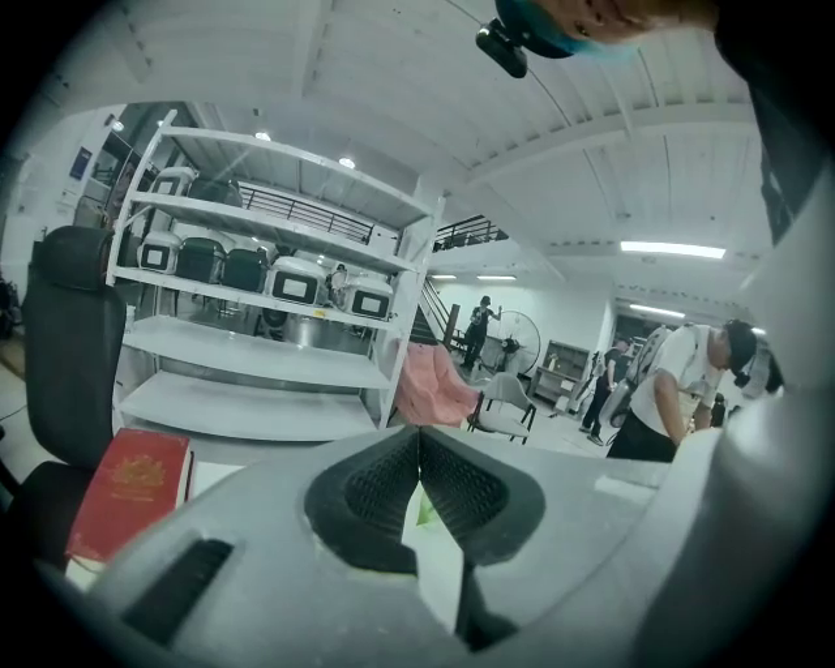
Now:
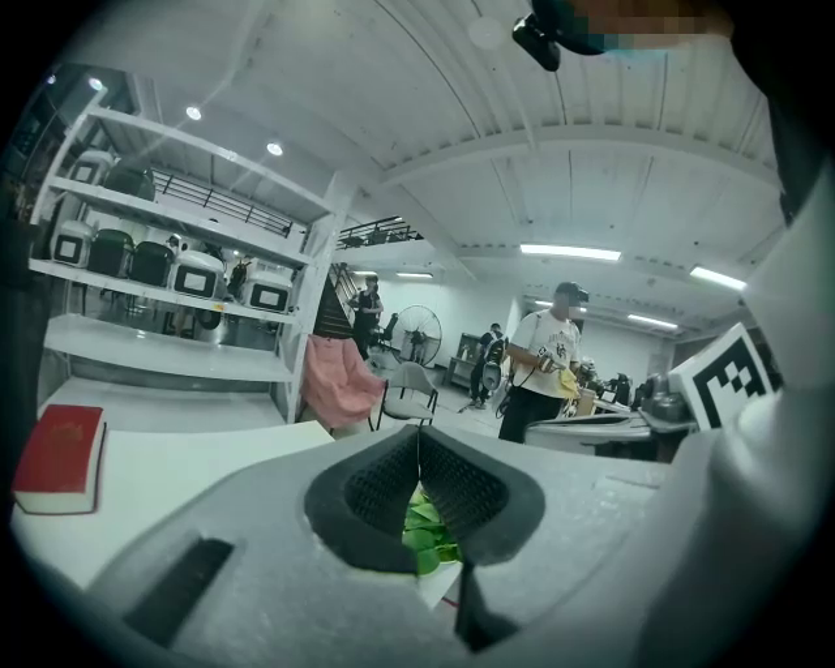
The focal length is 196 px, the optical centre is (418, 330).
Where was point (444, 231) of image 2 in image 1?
[532, 230]
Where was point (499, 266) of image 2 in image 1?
[590, 266]
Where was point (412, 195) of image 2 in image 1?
[498, 193]
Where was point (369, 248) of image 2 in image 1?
[448, 252]
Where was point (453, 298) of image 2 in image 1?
[538, 301]
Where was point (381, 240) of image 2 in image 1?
[460, 243]
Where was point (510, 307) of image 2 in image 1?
[604, 311]
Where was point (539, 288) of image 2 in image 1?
[633, 290]
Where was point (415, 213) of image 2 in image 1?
[501, 212]
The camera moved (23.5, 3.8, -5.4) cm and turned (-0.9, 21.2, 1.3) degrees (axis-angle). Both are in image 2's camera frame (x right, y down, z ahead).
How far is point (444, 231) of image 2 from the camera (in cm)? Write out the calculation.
In image 1: (532, 230)
Lens distortion: too large to triangulate
Estimated depth ≈ 323.6 cm
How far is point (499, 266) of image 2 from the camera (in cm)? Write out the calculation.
In image 1: (590, 266)
Lens distortion: too large to triangulate
Estimated depth ≈ 416.9 cm
